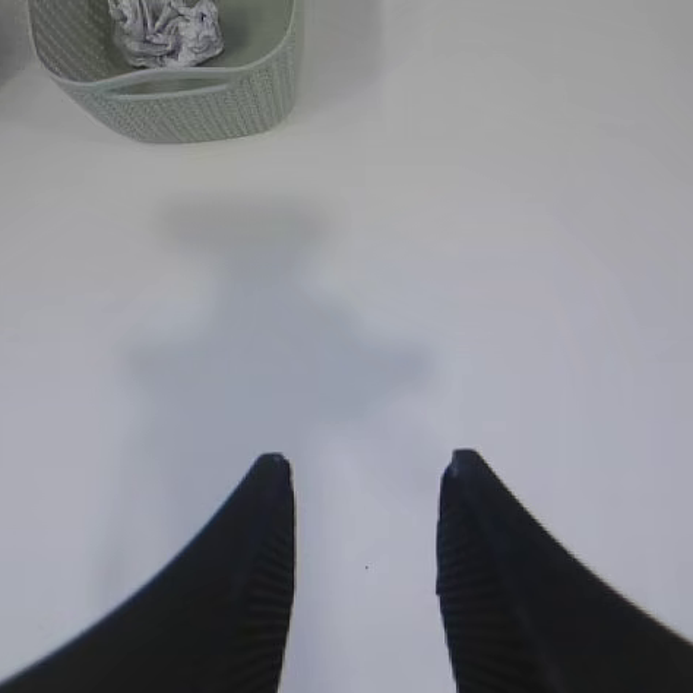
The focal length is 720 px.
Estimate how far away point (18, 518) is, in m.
0.422
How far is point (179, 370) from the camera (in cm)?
44.0
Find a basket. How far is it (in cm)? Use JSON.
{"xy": [237, 95], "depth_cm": 41.4}
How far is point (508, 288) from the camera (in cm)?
44.4
